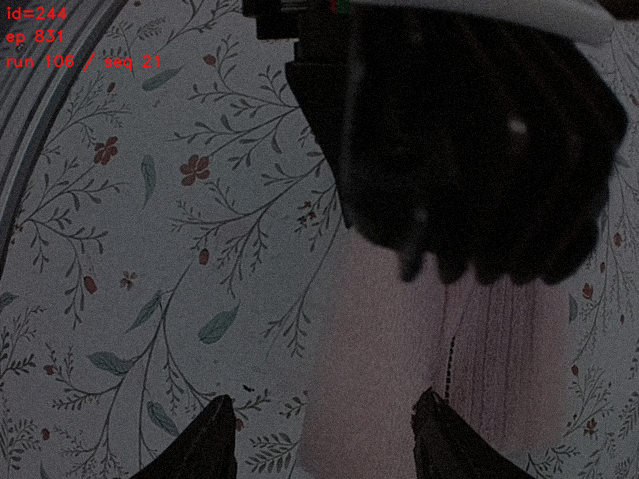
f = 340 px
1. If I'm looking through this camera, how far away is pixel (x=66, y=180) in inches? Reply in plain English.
6.6 in, roughly.
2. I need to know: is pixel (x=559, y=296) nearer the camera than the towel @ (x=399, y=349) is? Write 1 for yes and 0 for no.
0
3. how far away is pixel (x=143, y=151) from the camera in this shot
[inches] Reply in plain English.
The camera is 6.9 in from pixel (x=143, y=151).
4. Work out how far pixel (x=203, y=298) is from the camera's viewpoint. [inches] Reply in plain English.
It's roughly 6.3 in from the lens.
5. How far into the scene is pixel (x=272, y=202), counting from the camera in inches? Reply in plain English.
That's 6.8 in.
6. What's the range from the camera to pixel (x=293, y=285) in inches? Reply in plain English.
It's 6.5 in away.
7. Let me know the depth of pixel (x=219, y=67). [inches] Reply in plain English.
Approximately 7.4 in.
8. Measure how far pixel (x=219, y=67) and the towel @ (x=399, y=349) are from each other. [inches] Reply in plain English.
Roughly 7.4 in in a straight line.
